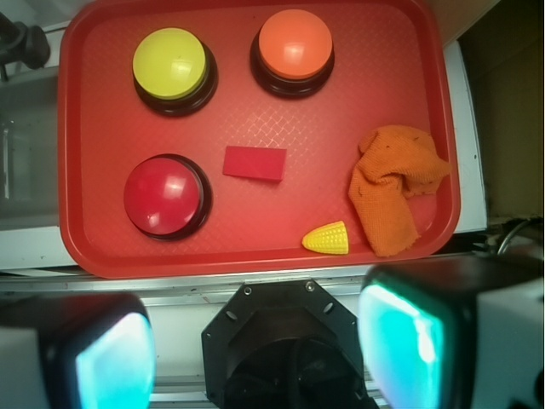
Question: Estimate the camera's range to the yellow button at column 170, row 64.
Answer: It's about 26.3 cm away.

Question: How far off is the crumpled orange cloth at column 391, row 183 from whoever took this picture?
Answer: Looks like 26.9 cm.

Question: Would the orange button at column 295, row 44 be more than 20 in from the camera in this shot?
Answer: no

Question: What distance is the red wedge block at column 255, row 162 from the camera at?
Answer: Its depth is about 28.6 cm.

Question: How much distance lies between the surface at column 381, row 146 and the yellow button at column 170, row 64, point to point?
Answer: roughly 21.9 cm

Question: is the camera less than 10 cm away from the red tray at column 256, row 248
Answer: no

